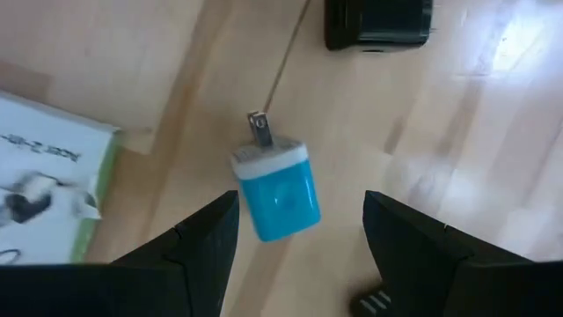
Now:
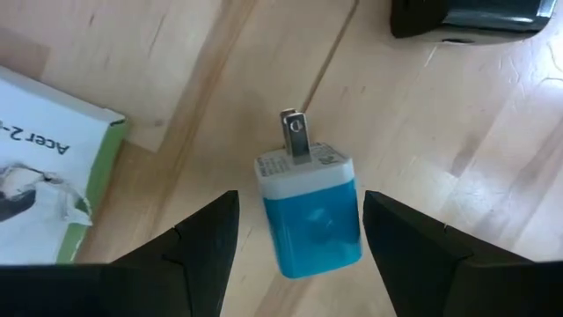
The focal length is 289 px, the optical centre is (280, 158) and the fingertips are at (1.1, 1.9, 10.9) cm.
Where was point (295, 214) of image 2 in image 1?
[265, 189]
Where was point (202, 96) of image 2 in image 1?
[183, 105]
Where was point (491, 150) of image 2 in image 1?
[412, 132]
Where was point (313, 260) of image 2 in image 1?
[282, 224]
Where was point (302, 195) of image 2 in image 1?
[268, 175]
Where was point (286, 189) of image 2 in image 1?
[256, 170]
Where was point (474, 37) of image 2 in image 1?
[383, 48]
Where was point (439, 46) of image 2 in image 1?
[362, 55]
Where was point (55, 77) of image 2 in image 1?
[62, 100]
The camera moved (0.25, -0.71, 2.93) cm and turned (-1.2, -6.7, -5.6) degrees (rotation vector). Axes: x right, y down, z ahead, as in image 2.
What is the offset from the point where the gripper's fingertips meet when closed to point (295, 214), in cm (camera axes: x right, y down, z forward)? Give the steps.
Same point in image 1: (265, 189)
Lens distortion: small
Corrected for the turn = (265, 189) rotated by (1.2, 6.7, 5.6) degrees = (296, 183)
Shift in y = 183 - 214 = -31 px
Pixels from centre = 183 - 158 = 25 px
Depth = (focal length * move down - pixels from centre * move ahead) / shift = (289 * (-0.71) - 25 * 2.93) / (-31) = (-205.19 - 73.25) / (-31) = -278.44 / (-31) = 9.0 cm
Right of the camera = (x - centre x) * depth / focal length = (295 - 280) * 9.0 / 289 = 0.5 cm
Down from the camera = (y - centre y) * depth / focal length = (214 - 158) * 9.0 / 289 = 1.7 cm
From the fingertips = (right, down, depth) - fingertips = (0.5, 1.7, 9.0) - (1.1, 1.9, 10.9) = (-0.6, -0.2, -1.9) cm
Between the fingers? yes
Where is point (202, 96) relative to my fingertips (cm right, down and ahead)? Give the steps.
Same point in image 1: (183, 105)
Lens distortion: small
Corrected for the turn = (183, 105) rotated by (1.2, 6.7, 5.6) degrees = (225, 93)
Shift in x = 225 - 202 = 23 px
Pixels from centre = 225 - 280 = -55 px
Depth = (focal length * move right - pixels from centre * move ahead) / shift = (289 * 0.25 - (-55) * 2.93) / 23 = (72.25 - (-161.15)) / 23 = 233.4 / 23 = 10.1 cm
Right of the camera = (x - centre x) * depth / focal length = (202 - 280) * 10.1 / 289 = -2.7 cm
Down from the camera = (y - centre y) * depth / focal length = (96 - 158) * 10.1 / 289 = -2.2 cm
From the fingertips = (right, down, depth) - fingertips = (-2.7, -2.2, 10.1) - (1.1, 1.9, 10.9) = (-3.8, -4.1, -0.8) cm
Between the fingers? no
